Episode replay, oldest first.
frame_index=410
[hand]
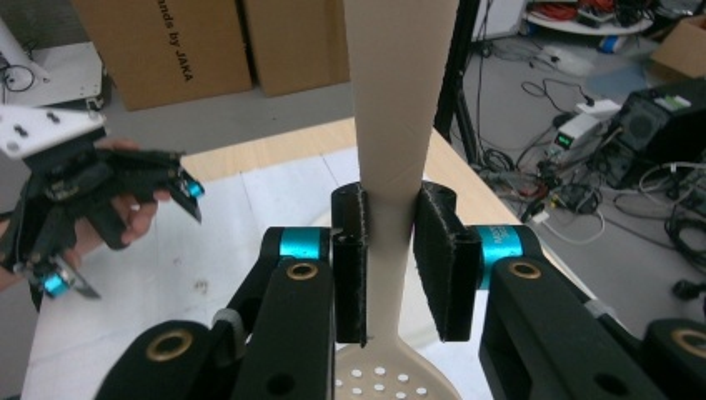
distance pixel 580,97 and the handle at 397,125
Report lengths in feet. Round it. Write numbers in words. Seven feet
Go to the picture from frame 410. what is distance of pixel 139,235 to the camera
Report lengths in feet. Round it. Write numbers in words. One foot
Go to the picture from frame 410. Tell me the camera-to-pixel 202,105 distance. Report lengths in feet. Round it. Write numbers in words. Six feet
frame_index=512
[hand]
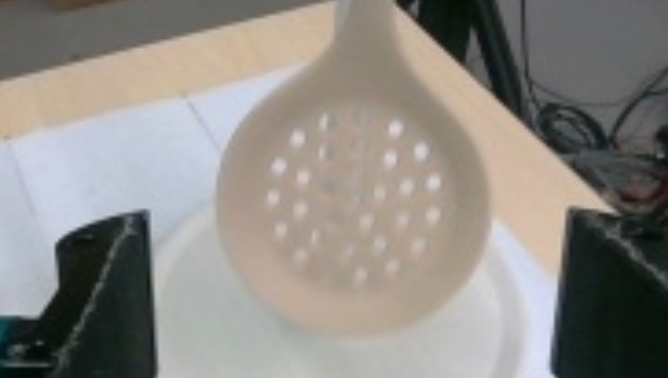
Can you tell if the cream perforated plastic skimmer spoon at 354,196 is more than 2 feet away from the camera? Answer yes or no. No
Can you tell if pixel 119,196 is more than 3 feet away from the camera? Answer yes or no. No
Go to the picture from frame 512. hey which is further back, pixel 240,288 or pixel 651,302 Pixel 240,288
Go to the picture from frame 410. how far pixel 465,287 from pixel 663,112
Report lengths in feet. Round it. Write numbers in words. Five feet
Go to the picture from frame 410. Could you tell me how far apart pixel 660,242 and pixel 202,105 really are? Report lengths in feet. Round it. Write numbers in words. Seven feet
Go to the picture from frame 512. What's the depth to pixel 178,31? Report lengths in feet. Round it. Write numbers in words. Six feet
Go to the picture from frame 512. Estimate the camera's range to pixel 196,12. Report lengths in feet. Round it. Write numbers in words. Six feet
